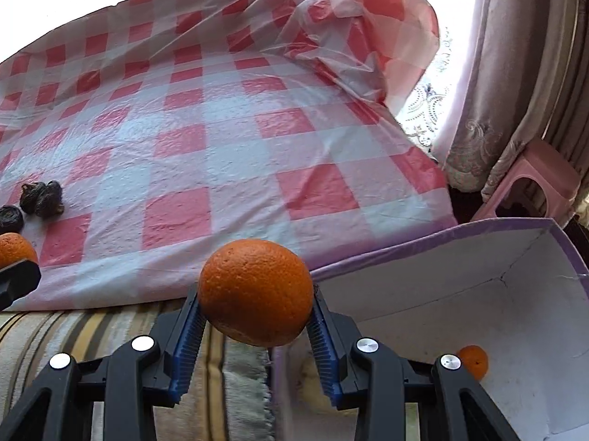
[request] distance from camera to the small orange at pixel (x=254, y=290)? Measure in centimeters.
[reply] 9
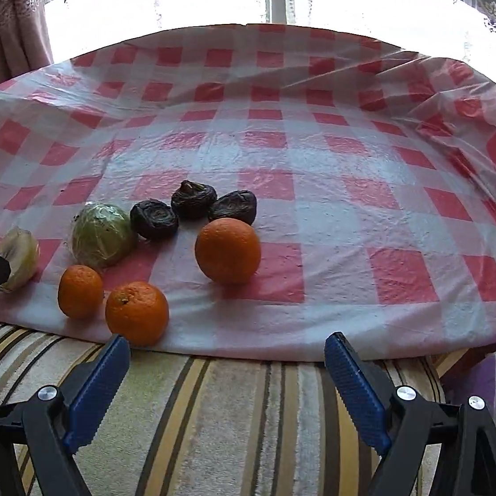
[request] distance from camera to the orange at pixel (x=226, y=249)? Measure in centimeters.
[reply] 17
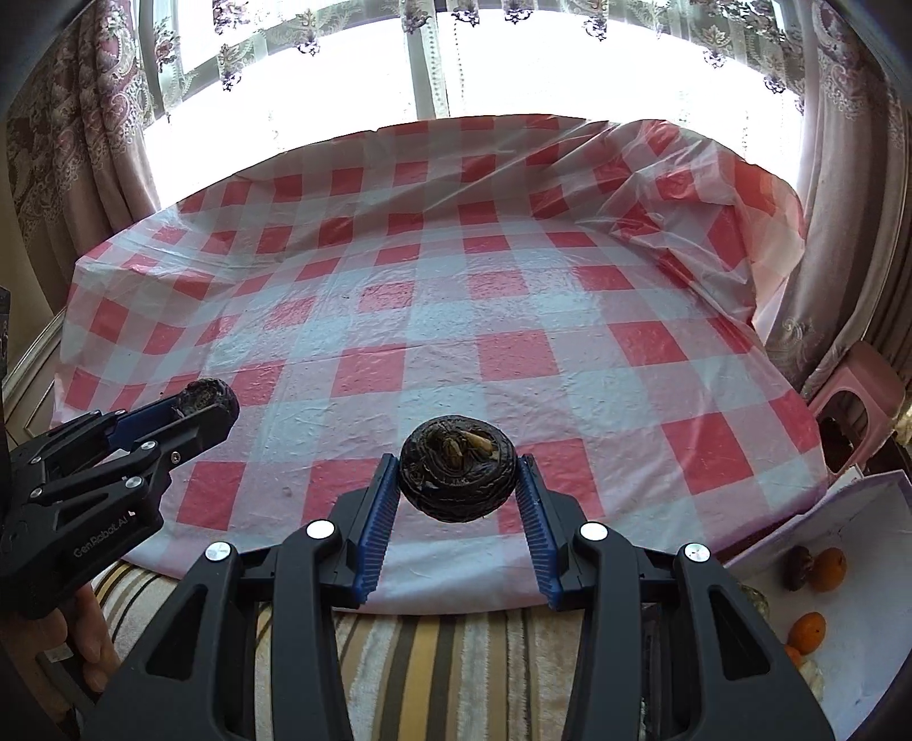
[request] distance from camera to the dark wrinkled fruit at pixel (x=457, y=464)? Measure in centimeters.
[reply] 11
